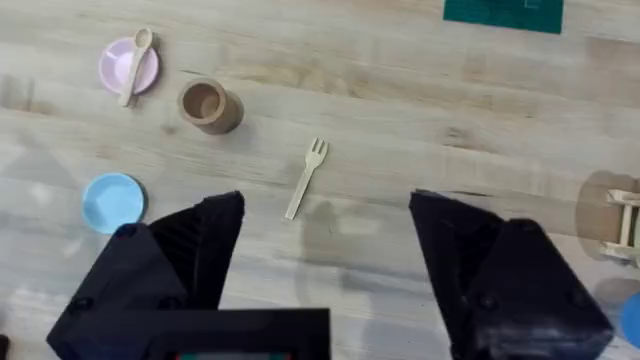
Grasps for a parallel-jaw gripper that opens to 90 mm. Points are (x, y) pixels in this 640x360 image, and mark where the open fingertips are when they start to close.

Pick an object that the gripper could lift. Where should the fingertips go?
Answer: [[101, 83], [164, 59]]

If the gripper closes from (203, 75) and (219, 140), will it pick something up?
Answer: Yes

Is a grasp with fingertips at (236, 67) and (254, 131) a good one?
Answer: No

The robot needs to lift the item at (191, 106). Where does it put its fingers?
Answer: [[189, 132], [232, 86]]

